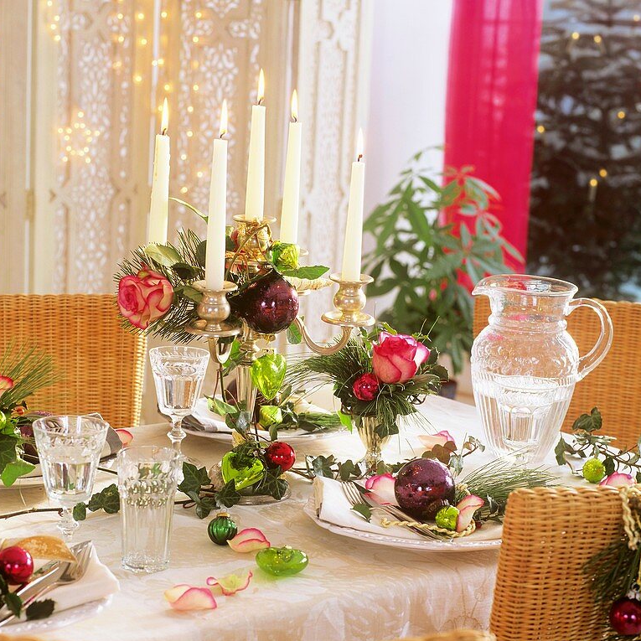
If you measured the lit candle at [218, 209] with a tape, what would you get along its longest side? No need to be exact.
0.2 m
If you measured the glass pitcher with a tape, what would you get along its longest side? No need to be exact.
0.2 m
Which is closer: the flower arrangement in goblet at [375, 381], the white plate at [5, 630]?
The white plate
